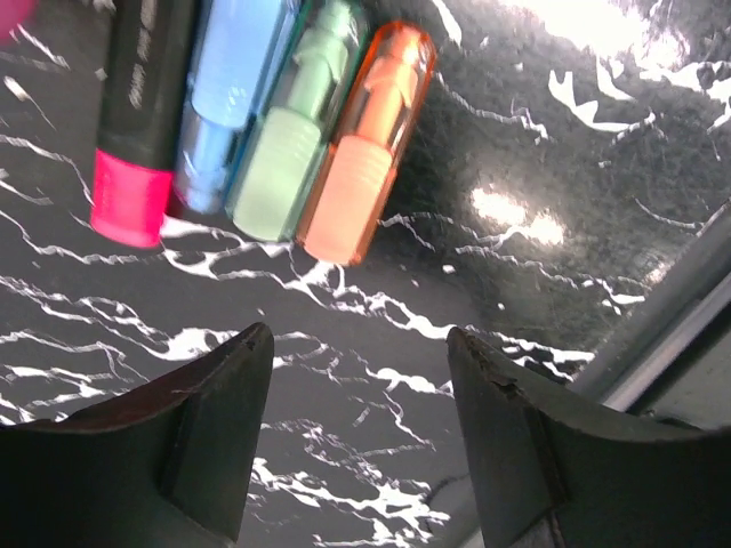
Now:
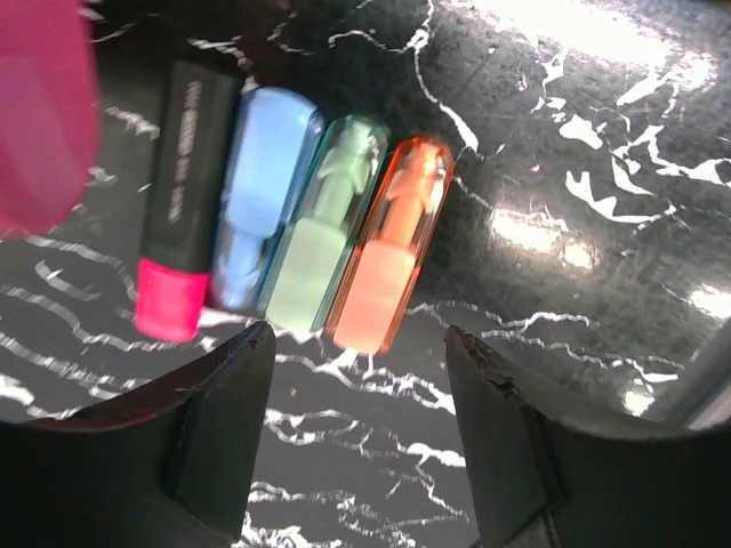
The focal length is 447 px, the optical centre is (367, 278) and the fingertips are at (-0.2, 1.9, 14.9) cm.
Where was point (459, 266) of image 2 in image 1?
[436, 174]
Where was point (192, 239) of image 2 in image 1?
[154, 129]
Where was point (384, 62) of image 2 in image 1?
out of view
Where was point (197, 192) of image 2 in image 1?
[160, 73]
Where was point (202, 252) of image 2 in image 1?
[165, 146]
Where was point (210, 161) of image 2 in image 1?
[175, 37]
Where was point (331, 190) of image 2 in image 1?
[307, 76]
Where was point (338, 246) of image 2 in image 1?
[312, 141]
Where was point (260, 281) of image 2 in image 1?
[228, 181]
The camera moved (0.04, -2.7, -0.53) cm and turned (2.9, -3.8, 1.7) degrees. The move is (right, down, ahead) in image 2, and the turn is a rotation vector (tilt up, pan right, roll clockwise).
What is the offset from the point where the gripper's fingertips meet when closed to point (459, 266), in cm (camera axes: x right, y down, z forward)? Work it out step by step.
Match in image 1: (436, 174)
Lens distortion: small
Corrected for the turn = (436, 174) rotated by (-2.9, 3.8, -1.7) degrees = (463, 194)
Parallax in y = 194 - 266 = -72 px
Pixels from centre = 194 - 278 = -84 px
Depth = (focal length * move down - pixels from centre * move ahead) / parallax = (447 * (-2.7) - (-84) * (-0.53)) / (-72) = (-1206.9 - 44.52) / (-72) = -1251.42 / (-72) = 17.4 cm
Right of the camera = (x - centre x) * depth / focal length = (459 - 367) * 17.4 / 447 = 3.6 cm
Down from the camera = (y - centre y) * depth / focal length = (266 - 278) * 17.4 / 447 = -0.5 cm
From the fingertips = (right, down, depth) - fingertips = (3.6, -0.5, 17.4) - (-0.2, 1.9, 14.9) = (3.8, -2.4, 2.5) cm
Between the fingers? no
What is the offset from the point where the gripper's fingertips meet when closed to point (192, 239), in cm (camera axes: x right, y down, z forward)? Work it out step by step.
Match in image 1: (154, 129)
Lens distortion: small
Corrected for the turn = (154, 129) rotated by (-2.9, 3.8, -1.7) degrees = (188, 163)
Parallax in y = 163 - 239 = -76 px
Pixels from centre = 163 - 278 = -115 px
Depth = (focal length * move down - pixels from centre * move ahead) / parallax = (447 * (-2.7) - (-115) * (-0.53)) / (-76) = (-1206.9 - 60.95) / (-76) = -1267.85 / (-76) = 16.7 cm
Right of the camera = (x - centre x) * depth / focal length = (192 - 367) * 16.7 / 447 = -6.5 cm
Down from the camera = (y - centre y) * depth / focal length = (239 - 278) * 16.7 / 447 = -1.5 cm
From the fingertips = (right, down, depth) - fingertips = (-6.5, -1.5, 16.7) - (-0.2, 1.9, 14.9) = (-6.3, -3.4, 1.8) cm
Between the fingers? no
